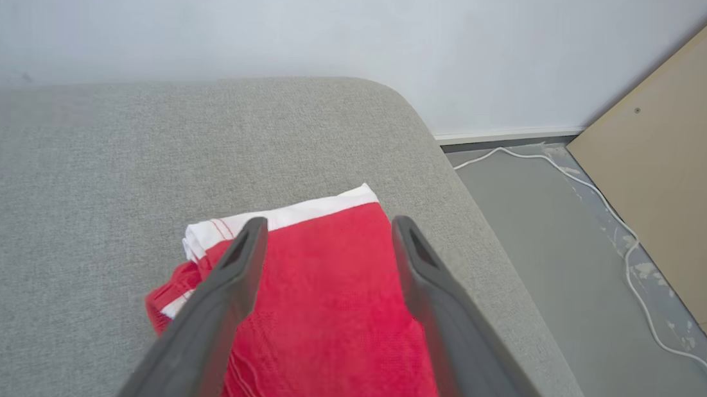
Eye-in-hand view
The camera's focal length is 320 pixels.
- Give the pixel coordinates of the folded garment.
- (327,320)
